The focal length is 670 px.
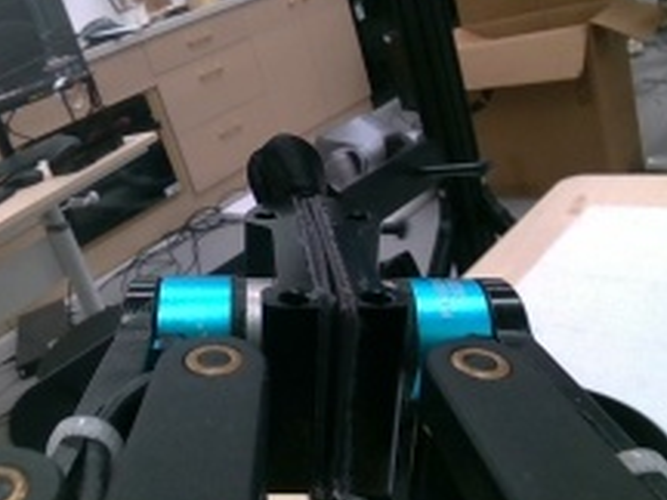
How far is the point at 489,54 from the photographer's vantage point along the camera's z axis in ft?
6.68

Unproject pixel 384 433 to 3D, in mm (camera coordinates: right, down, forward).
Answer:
(6, 24, 92)

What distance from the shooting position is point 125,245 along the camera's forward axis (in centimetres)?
271.3

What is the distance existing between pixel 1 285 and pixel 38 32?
0.68 metres

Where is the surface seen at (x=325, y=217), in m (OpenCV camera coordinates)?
(-0.002, -0.006, 0.128)

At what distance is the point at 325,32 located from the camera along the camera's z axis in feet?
11.27

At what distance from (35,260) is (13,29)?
0.63 metres

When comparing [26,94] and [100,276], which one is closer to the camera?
[26,94]

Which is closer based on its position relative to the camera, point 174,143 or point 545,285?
point 545,285

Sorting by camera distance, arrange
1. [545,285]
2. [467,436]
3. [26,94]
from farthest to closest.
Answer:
[26,94], [545,285], [467,436]

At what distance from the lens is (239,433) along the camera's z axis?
61 mm

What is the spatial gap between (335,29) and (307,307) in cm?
358.8

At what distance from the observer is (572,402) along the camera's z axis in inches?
2.80

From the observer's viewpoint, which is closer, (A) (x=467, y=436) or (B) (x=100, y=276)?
(A) (x=467, y=436)

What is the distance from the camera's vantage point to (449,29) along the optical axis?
4.713 feet

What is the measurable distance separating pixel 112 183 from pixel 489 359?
112.00 inches

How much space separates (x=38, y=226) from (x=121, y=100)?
949 millimetres

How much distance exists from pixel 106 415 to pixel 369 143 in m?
2.45

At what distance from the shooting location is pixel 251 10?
3.07 metres

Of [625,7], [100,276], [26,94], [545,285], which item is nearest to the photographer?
[545,285]

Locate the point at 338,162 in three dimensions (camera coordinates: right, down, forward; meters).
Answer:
(0.008, -0.322, 2.467)

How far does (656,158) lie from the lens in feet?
7.48

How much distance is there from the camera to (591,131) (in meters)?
2.00
